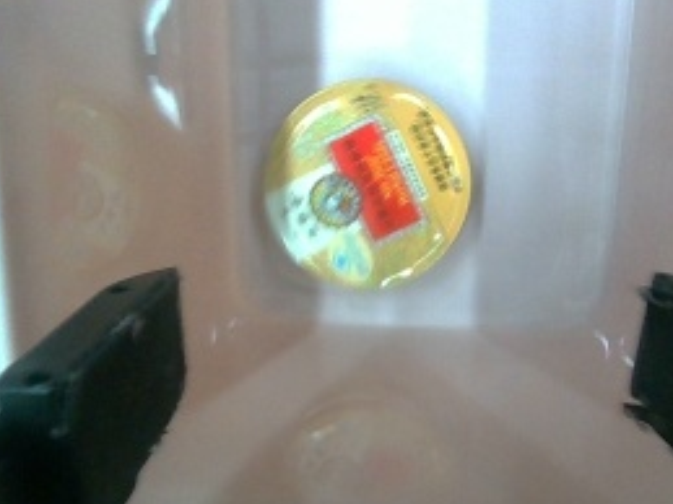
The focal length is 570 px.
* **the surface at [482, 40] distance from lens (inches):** 8.0
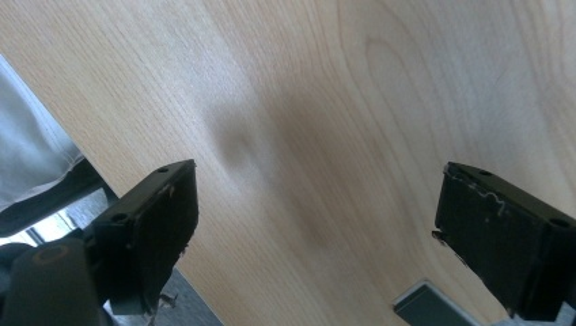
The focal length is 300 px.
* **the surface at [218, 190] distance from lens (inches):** 5.3
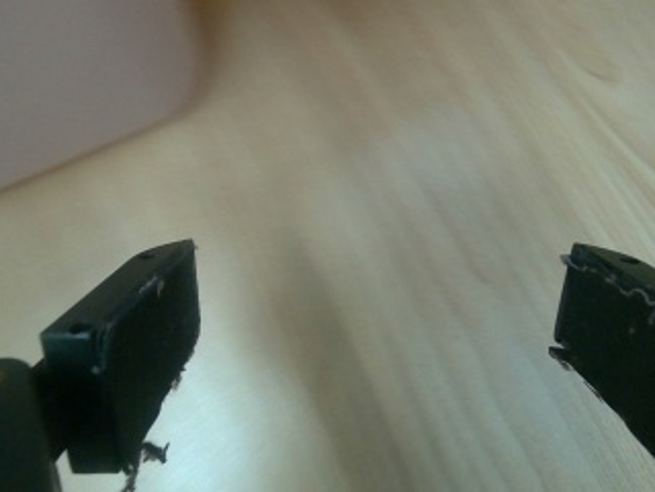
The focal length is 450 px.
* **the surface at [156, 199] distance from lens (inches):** 6.5
